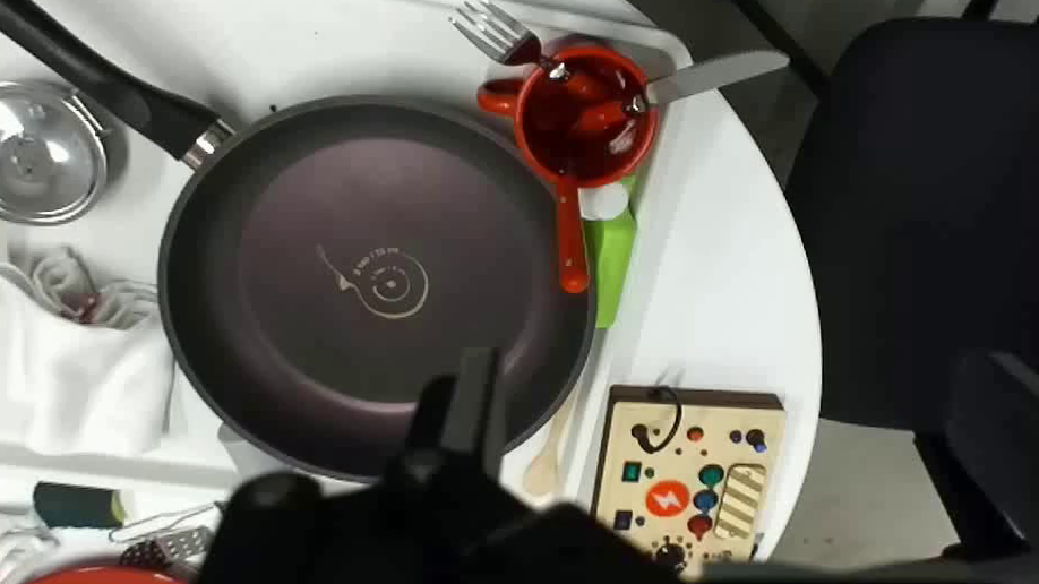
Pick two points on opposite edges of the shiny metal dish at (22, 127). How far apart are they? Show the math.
Real size ≈ 9.5 cm
Edge pixels: (24, 84), (24, 223)
Apparent size = 223 - 84 = 139 px
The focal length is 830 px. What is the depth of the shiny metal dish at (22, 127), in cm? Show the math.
Distance from the camera = focal length · real size / apparent size = 830 · 9.5 / 139 = 56.7 cm
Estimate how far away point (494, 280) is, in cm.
64.3
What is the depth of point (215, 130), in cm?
54.7
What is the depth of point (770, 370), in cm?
69.4
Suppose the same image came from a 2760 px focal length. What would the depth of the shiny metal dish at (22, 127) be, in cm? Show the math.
Distance from the camera = focal length · real size / apparent size = 2760 · 9.5 / 139 = 188.6 cm
